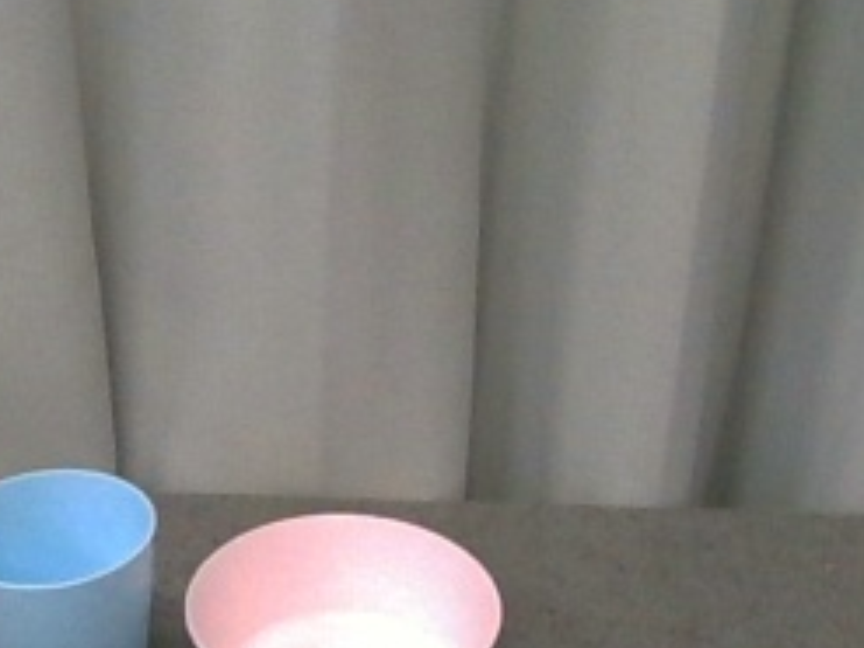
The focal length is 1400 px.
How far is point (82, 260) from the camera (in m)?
0.630
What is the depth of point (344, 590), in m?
0.587
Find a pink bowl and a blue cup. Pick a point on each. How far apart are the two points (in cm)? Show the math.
Pink bowl: at (341, 625), depth ≈ 58.5 cm
Blue cup: at (47, 551), depth ≈ 54.8 cm
Difference across the image ≈ 12.1 cm
Depth difference = 58.5 − 54.8 = 3.7 cm
Distance = √(difference across the image² + depth difference²) = √(12.1² + 3.7²) = 12.7 cm
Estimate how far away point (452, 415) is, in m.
0.671
